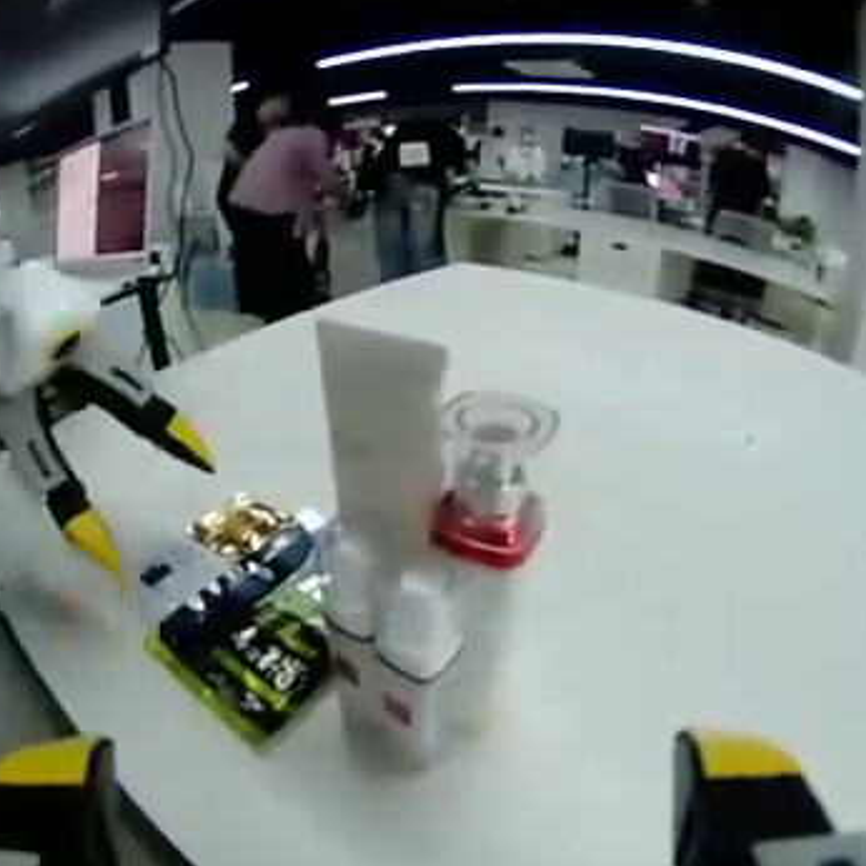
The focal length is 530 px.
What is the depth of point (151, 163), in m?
0.56
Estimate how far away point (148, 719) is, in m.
0.25
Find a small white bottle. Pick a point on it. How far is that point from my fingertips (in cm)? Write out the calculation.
Where the fingertips would meet: pixel (440, 723), depth ≈ 12.8 cm
Small white bottle: pixel (419, 629), depth ≈ 18.0 cm
Forward = object depth - fingertip depth = 18.0 - 12.8 = 5.2 cm
Right of the fingertips ≈ -0.3 cm
Down from the fingertips ≈ -1.3 cm
Distance = sqrt(forward^2 + right^2 + down^2) = sqrt(5.2^2 + (-0.3)^2 + (-1.3)^2) = 5.4 cm
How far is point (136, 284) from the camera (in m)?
0.63
